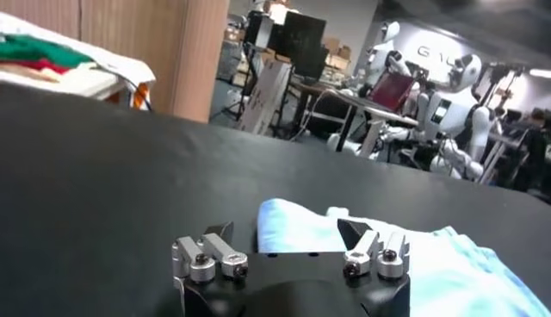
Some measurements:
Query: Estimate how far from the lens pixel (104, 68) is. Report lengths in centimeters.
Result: 81 cm
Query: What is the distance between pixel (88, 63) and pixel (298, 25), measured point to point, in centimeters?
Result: 208 cm
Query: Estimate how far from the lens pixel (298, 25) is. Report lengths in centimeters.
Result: 249 cm
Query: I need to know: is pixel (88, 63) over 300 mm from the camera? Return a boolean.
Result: true
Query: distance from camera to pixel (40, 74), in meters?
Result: 0.56 m
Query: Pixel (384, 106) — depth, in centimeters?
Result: 217 cm
